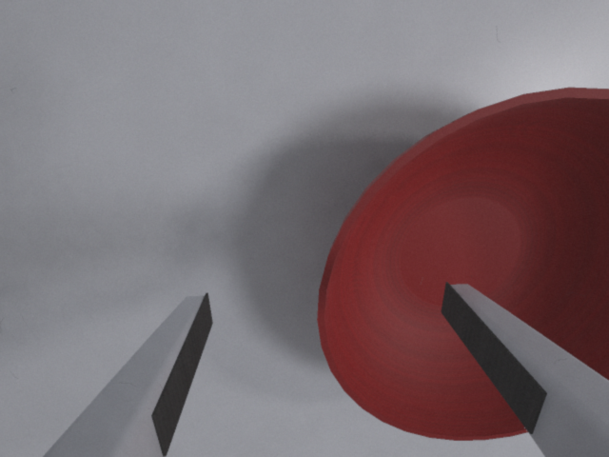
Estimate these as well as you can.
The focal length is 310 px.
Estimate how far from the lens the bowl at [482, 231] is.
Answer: around 16.6 centimeters
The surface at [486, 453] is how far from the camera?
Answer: around 24.2 centimeters
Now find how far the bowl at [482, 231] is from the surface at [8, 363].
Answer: around 28.9 centimeters
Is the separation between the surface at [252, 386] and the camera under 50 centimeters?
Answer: yep
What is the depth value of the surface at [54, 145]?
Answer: around 14.5 centimeters
